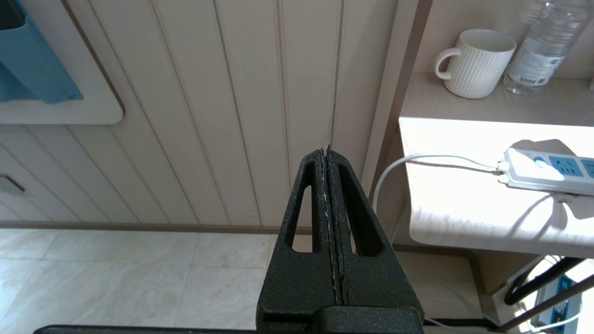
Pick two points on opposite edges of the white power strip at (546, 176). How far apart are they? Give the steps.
Actual size ~ 5.4 cm
Opposite edges: (545, 190), (549, 153)
Apparent size = sqrt((549 - 545)**2 + (190 - 153)**2) = 37 px
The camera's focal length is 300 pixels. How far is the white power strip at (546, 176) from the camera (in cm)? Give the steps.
Distance from the camera = focal length * actual size / apparent size = 300 * 5.4 / 37 = 43.8 cm
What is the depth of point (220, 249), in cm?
112.6
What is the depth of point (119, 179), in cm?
96.0
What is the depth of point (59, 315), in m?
1.009
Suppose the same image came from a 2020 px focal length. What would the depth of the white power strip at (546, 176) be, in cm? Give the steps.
Distance from the camera = focal length * actual size / apparent size = 2020 * 5.4 / 37 = 294.8 cm
